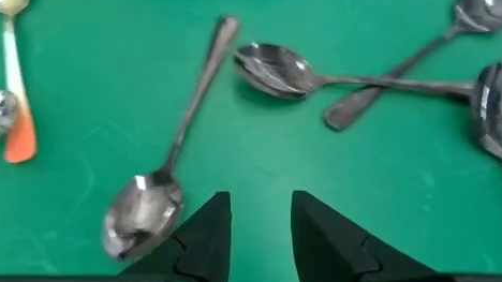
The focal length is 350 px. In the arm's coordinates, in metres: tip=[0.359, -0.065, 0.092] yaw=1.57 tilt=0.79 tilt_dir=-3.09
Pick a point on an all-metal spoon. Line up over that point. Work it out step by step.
All-metal spoon: at (142, 212)
Spot straight below the gripper: (250, 249)
Error right in the image ≈ -0.054 m
Error up in the image ≈ 0.014 m
Image right, in the arm's axes = (cos(yaw), sin(yaw)) = (cos(1.57), sin(1.57)) = (0.001, 1.000)
Image up, in the arm's axes = (-sin(yaw), cos(yaw)) = (-1.000, 0.001)
Move = error right · image right + error up · image up = -0.054 · (0.001, 1.000) + 0.014 · (-1.000, 0.001) = (-0.014, -0.054) m
New position = tip + move = (0.359, -0.065) + (-0.014, -0.054) = (0.345, -0.119) m
Distance to move = √((-0.014)² + (-0.054)²) = 0.056 m
Lined up already (within 0.02 m)? 0.056 ≥ 0.02, so no
